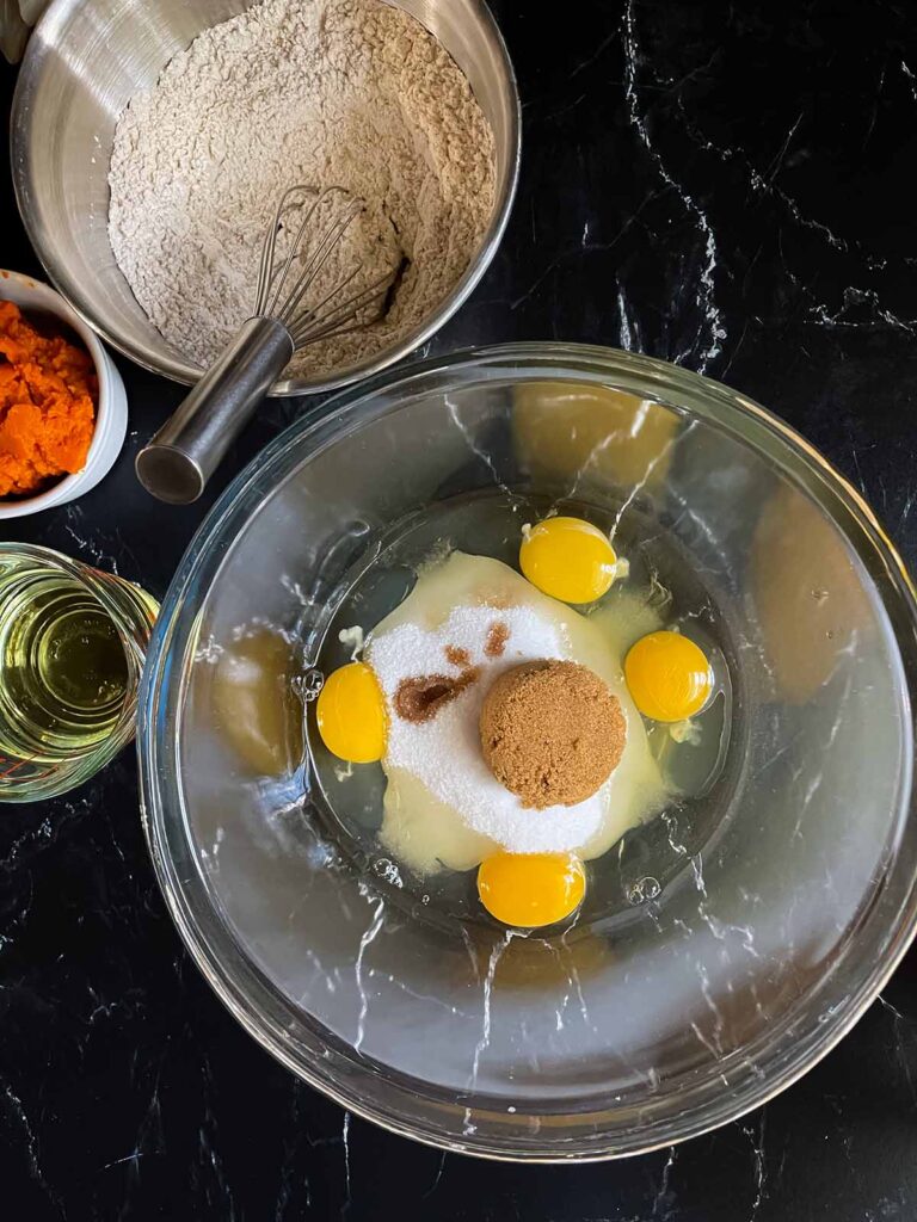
1. Taking 10 inches as the threshold, is the whisk wires beyond it from the camera? (Y/N)
Y.
2. Is the raw egg at (530, 887) less than 34 inches away from where the picture was taken? (Y/N)
Y.
3. Please give distance of the sugar pile at (459, 723) from the point at (238, 140). (in inches)
~9.7 inches.
4. Range to the metal whisk handle, in inches?
~19.9 inches.
5. Give an estimate of the distance between the whisk at (265, 340) and the raw egg at (530, 887). (in inches)
~9.5 inches.
6. From the camera, how far is the sugar pile at (459, 723), in inches?
~23.7 inches.
7. Tell me how far into the scene the whisk sits, measured from the camera. (in inches)
~20.6 inches.
